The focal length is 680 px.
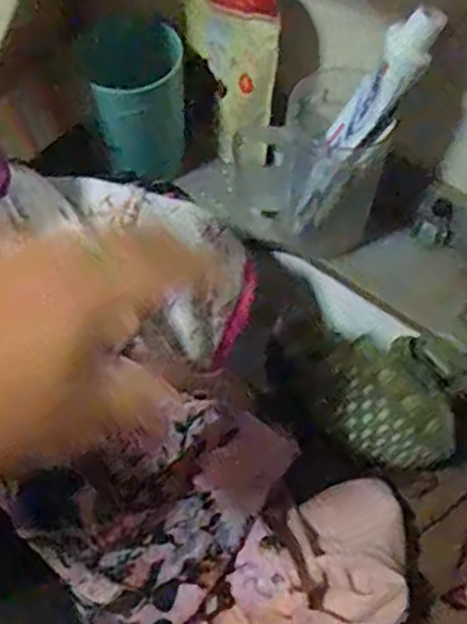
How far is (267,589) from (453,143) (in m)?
0.338

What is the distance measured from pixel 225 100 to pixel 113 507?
0.343 meters

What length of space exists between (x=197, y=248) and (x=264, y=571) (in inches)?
7.68

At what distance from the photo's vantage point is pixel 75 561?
0.348 metres

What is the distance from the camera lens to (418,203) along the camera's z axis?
0.541m

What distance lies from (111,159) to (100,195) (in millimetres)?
142

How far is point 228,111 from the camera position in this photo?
55.4cm

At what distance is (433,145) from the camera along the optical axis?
51.3cm

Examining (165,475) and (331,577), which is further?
(331,577)

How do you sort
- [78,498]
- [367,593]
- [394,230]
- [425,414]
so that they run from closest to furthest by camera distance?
[78,498] < [367,593] < [425,414] < [394,230]

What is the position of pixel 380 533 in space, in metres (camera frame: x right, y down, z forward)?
(0.092, 0.138, 0.431)

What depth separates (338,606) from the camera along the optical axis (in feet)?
1.273

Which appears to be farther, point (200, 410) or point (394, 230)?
point (394, 230)

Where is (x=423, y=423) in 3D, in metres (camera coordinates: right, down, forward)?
(0.120, 0.071, 0.437)

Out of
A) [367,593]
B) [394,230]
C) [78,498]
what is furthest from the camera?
[394,230]

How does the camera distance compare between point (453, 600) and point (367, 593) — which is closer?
point (367, 593)

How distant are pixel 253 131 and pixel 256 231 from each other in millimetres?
83

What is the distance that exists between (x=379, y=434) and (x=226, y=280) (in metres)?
0.140

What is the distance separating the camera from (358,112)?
1.519 ft

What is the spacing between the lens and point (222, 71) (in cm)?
54.5

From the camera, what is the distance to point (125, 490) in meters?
0.352

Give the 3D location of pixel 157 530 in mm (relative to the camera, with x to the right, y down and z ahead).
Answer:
(-41, 117, 366)

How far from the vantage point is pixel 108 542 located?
1.163 feet
